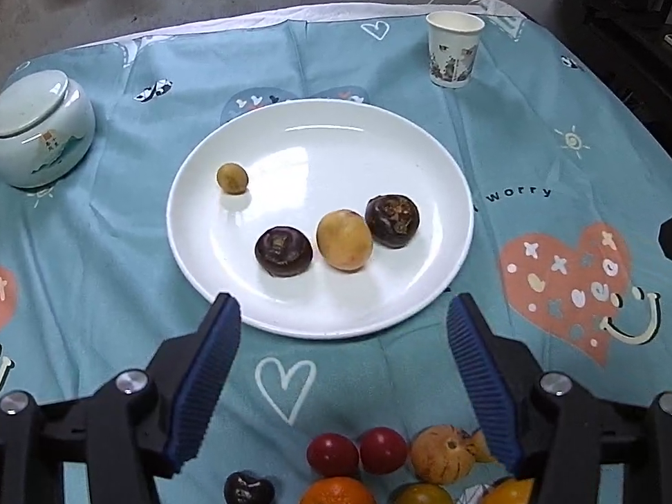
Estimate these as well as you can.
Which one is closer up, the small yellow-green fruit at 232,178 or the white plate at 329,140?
the small yellow-green fruit
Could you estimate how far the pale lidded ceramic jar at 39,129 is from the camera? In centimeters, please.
33.9 cm
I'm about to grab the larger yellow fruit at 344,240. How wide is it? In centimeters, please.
4.2 cm
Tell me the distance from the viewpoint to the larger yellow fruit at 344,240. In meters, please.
0.314 m
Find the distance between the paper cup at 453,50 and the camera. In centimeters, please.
47.4 cm
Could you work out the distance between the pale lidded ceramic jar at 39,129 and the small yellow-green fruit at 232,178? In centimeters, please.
21.1 cm
